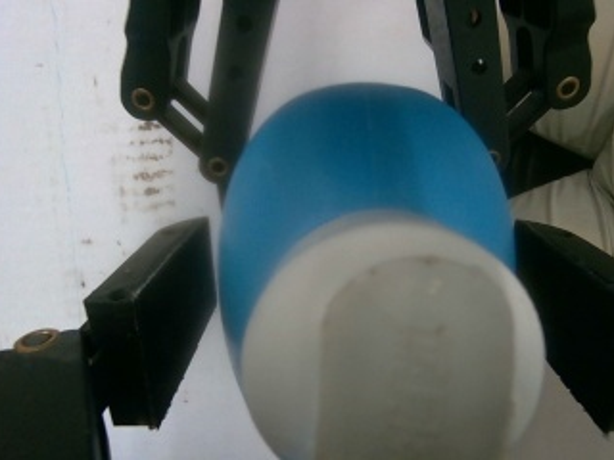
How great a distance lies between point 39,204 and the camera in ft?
0.989

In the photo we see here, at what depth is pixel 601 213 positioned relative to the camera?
41.1 centimetres

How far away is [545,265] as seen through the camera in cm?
10.6

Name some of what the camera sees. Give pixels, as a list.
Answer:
- bottle (363, 238)

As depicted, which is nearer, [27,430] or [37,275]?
[27,430]

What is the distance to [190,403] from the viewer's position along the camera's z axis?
31.4 cm

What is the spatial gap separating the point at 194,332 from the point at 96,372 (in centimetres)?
3.0

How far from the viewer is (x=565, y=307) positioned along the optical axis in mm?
99

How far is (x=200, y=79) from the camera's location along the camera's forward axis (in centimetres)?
28.7

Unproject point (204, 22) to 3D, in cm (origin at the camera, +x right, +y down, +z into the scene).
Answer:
(-6.9, -14.1, 28.2)

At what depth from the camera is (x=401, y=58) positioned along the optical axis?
0.922 ft

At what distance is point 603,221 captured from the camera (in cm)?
40.6

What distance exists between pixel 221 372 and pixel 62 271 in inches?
5.42

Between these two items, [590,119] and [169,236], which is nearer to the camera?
[169,236]

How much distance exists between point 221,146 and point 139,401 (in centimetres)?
5.8

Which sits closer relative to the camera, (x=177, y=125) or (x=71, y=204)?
(x=177, y=125)

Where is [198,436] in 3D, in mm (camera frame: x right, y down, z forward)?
(-82, 156, 316)

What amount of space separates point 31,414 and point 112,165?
259 mm
